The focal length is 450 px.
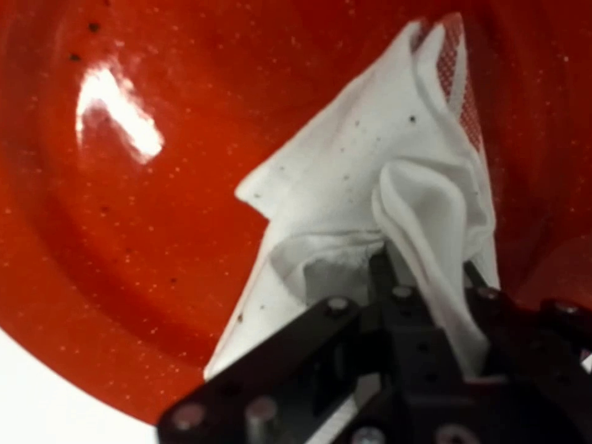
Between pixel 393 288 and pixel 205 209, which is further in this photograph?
pixel 205 209

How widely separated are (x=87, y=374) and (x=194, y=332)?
4.8cm

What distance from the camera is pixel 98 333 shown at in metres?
0.21

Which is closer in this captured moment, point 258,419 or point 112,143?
point 258,419

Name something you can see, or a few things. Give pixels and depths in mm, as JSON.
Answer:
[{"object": "red plate", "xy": [141, 203], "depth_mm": 195}, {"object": "tea towel", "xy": [332, 179], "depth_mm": 155}]

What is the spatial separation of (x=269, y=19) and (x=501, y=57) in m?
0.08

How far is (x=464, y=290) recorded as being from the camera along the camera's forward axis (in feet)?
0.42

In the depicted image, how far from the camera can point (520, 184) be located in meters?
0.17

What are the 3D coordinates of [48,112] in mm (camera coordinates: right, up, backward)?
(-94, 42, -181)

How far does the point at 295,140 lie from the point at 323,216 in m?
0.03

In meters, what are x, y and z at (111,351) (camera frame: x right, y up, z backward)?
(-0.081, -0.057, -0.208)

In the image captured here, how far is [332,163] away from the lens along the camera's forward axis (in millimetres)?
155

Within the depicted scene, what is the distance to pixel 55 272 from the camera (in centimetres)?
19.8

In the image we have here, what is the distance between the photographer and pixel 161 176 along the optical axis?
7.42 inches

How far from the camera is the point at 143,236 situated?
0.661 feet

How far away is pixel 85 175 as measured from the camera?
191mm

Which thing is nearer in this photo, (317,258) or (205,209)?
(317,258)

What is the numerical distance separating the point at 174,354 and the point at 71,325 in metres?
0.04
